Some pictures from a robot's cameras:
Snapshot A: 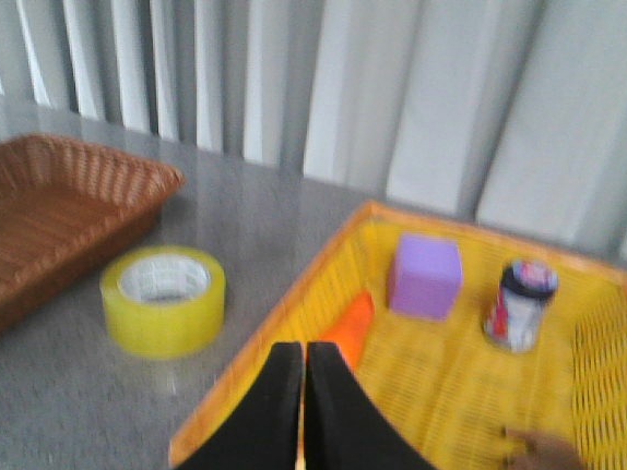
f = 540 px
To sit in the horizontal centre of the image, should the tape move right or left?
right
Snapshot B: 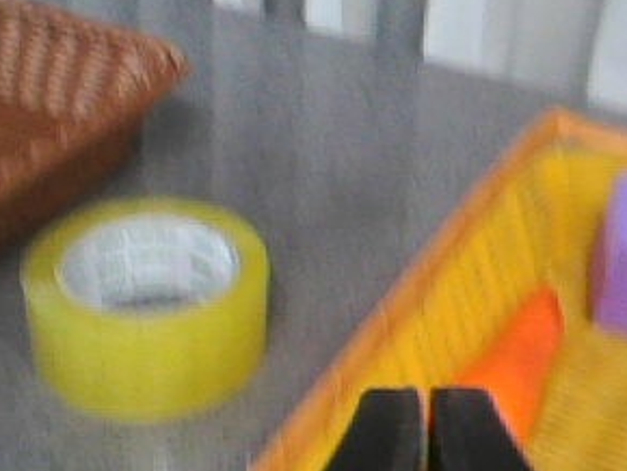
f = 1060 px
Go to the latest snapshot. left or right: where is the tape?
left
